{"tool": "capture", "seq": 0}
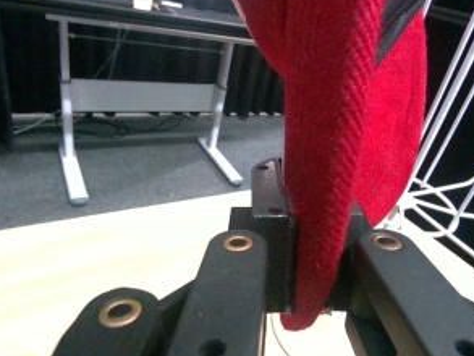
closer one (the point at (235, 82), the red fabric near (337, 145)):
the red fabric near (337, 145)
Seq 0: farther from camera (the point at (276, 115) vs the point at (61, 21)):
the point at (276, 115)
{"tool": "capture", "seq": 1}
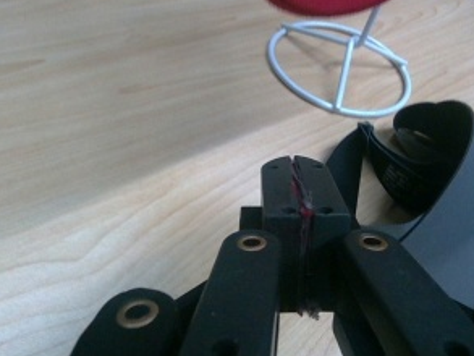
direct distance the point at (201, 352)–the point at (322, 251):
1.6 in
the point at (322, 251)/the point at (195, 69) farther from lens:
the point at (195, 69)
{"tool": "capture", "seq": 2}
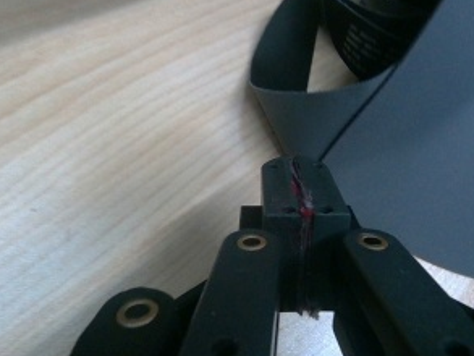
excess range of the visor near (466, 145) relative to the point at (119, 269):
1.9 in
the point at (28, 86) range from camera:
5.6 in
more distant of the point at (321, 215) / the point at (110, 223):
the point at (110, 223)
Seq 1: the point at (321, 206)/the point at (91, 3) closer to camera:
the point at (321, 206)
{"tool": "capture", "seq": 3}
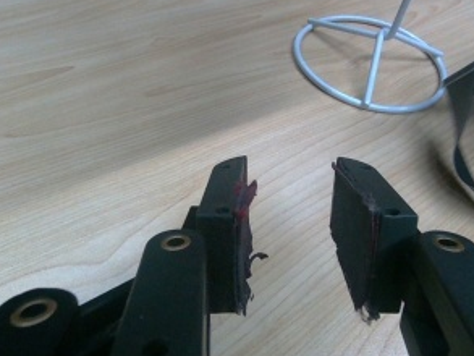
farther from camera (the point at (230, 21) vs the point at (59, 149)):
the point at (230, 21)
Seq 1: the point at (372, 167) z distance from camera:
9.9 in
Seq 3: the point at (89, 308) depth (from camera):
2.6 in
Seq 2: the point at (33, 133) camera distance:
5.3 in
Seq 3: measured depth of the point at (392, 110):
10.4 in
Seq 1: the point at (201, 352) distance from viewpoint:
1.9 in
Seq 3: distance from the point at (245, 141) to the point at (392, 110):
4.7 in
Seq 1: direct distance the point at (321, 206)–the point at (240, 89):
8.3 in
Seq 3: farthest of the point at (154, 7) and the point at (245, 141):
the point at (154, 7)
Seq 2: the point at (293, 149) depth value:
5.2 in
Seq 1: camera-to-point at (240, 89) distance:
11.0 in
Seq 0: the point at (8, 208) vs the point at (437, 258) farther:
the point at (8, 208)
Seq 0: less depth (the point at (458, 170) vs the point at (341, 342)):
the point at (341, 342)
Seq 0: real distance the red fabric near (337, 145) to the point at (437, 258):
24.8 in
